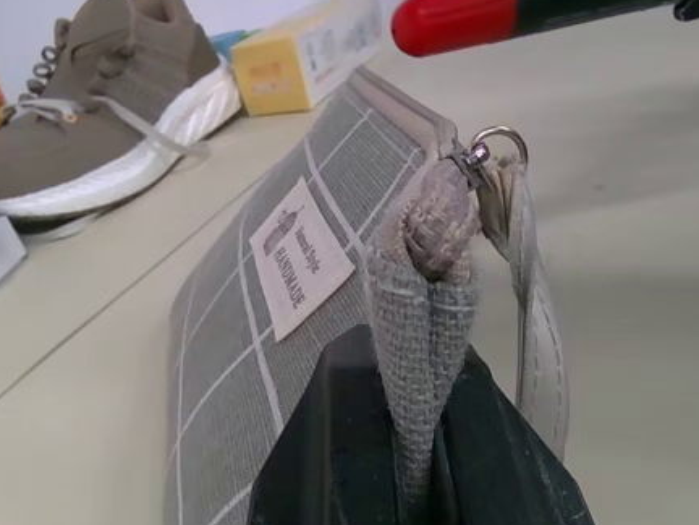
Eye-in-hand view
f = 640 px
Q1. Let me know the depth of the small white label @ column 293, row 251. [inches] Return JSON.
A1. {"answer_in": 6.3}

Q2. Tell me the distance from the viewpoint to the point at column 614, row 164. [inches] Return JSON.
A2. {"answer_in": 11.8}

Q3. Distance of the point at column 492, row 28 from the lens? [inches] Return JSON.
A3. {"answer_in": 7.5}

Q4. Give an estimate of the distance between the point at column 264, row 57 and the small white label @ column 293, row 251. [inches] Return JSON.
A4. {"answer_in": 15.0}

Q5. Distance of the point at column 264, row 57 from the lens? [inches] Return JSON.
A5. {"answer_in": 19.8}

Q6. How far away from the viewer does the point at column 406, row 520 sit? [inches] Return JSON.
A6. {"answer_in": 2.4}

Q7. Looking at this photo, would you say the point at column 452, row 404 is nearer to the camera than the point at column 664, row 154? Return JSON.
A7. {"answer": true}

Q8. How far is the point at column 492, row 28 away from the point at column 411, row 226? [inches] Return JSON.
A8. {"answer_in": 5.8}

